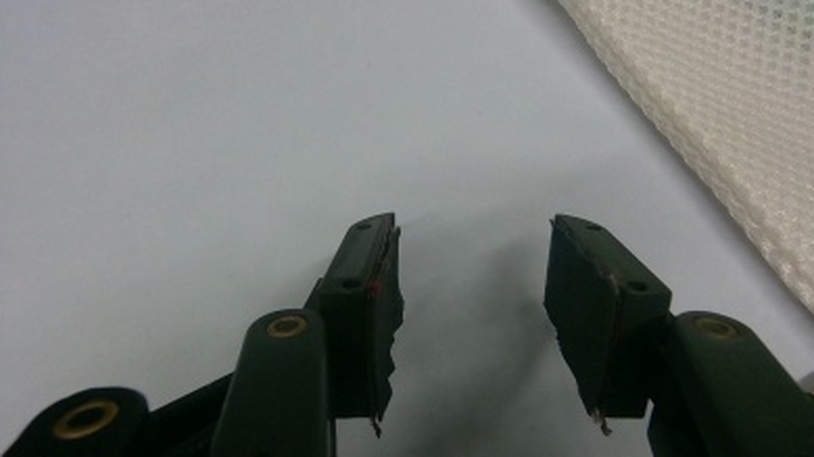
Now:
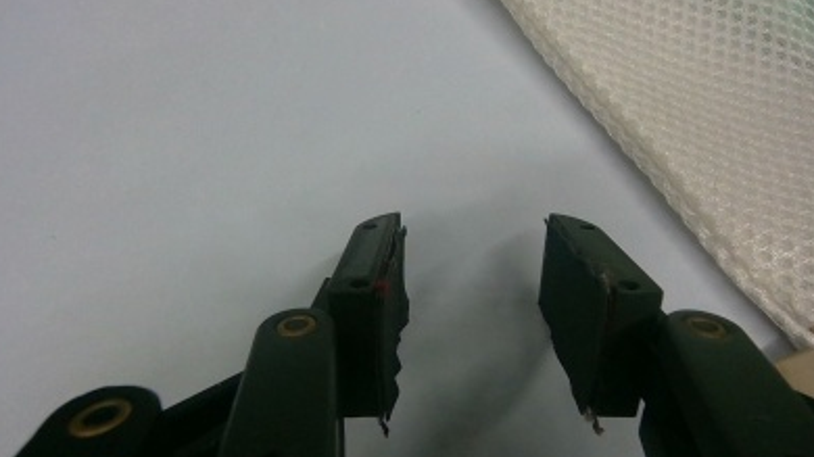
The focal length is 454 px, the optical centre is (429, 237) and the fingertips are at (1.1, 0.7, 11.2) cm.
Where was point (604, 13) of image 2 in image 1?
[670, 25]
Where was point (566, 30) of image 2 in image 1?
[632, 40]
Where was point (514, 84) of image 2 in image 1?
[576, 91]
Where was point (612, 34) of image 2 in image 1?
[678, 46]
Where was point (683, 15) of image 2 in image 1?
[751, 30]
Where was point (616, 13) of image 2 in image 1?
[683, 26]
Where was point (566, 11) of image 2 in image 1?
[633, 22]
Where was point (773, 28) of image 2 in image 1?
out of view
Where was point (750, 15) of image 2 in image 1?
out of view
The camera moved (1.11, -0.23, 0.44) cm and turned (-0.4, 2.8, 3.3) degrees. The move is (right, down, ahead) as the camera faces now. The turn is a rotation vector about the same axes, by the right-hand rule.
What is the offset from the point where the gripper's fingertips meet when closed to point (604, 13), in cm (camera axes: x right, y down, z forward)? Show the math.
Match in image 1: (670, 25)
Lens distortion: small
Without the rotation = (670, 25) rotated by (0.4, -2.8, -3.3) degrees = (631, 14)
Shift in x = 631 - 604 = 27 px
Pixels from centre = 631 - 429 = 202 px
Depth = (focal length * move right - pixels from centre * move ahead) / shift = (454 * 1.11 - 202 * 0.44) / 27 = (503.94 - 88.88) / 27 = 415.06 / 27 = 15.4 cm
Right of the camera = (x - centre x) * depth / focal length = (604 - 429) * 15.4 / 454 = 5.9 cm
Down from the camera = (y - centre y) * depth / focal length = (13 - 237) * 15.4 / 454 = -7.6 cm
Offset = (right, down, depth) - fingertips = (5.9, -7.6, 15.4) - (1.1, 0.7, 11.2) = (4.8, -8.3, 4.2) cm
Is that point where the fingertips would close? no
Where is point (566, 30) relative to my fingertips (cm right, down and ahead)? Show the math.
Match in image 1: (632, 40)
Lens distortion: small
Without the rotation = (632, 40) rotated by (0.4, -2.8, -3.3) degrees = (595, 30)
Shift in x = 595 - 566 = 29 px
Pixels from centre = 595 - 429 = 166 px
Depth = (focal length * move right - pixels from centre * move ahead) / shift = (454 * 1.11 - 166 * 0.44) / 29 = (503.94 - 73.04) / 29 = 430.9 / 29 = 14.9 cm
Right of the camera = (x - centre x) * depth / focal length = (566 - 429) * 14.9 / 454 = 4.5 cm
Down from the camera = (y - centre y) * depth / focal length = (30 - 237) * 14.9 / 454 = -6.8 cm
Offset = (right, down, depth) - fingertips = (4.5, -6.8, 14.9) - (1.1, 0.7, 11.2) = (3.4, -7.5, 3.7) cm
Is that point where the fingertips would close? no
